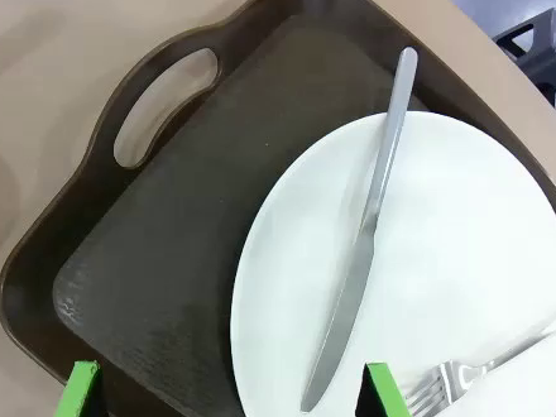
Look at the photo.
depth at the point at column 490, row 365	26.4 centimetres
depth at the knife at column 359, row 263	25.2 centimetres
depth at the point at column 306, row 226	24.2 centimetres
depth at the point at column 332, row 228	24.9 centimetres
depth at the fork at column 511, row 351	27.0 centimetres
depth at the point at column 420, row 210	27.0 centimetres
